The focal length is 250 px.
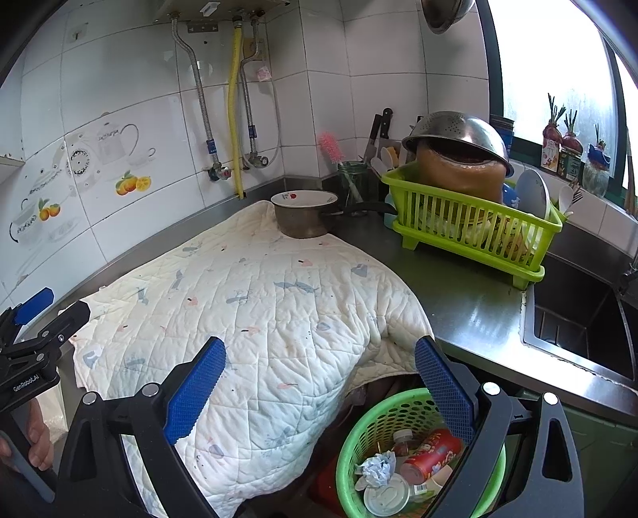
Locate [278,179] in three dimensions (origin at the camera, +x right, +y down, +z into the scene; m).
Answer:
(-0.137, -0.316, 0.799)

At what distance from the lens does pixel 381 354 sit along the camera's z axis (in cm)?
48.5

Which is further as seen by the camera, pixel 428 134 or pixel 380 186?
pixel 380 186

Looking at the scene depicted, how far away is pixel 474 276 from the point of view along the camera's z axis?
1.548 feet

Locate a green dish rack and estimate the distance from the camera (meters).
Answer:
(471, 223), 0.440 meters

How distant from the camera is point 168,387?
0.233 ft

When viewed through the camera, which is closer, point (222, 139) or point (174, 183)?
point (174, 183)

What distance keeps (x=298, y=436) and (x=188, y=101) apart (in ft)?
2.602

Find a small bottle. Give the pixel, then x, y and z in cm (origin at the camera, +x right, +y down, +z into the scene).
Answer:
(403,436), at (17.2, 33.4, 39.1)

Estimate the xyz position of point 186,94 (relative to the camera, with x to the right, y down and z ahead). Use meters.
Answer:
(-0.351, -0.474, 0.457)

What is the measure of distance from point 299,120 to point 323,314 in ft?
1.956

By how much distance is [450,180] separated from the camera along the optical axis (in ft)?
1.350

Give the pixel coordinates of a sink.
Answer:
(578,323)

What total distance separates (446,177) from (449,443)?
504mm

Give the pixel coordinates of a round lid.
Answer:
[385,498]

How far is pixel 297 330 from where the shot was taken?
0.397m

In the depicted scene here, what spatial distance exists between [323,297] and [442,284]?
9.89 inches

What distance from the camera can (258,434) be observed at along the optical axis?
10.27 inches

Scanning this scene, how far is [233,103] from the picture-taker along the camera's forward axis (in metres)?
0.520

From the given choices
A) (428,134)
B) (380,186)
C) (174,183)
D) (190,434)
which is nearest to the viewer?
(190,434)

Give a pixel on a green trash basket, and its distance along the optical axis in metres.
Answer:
(359, 434), 0.308 metres

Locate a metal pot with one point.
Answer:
[305,215]

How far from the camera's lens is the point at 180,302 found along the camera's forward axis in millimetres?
485
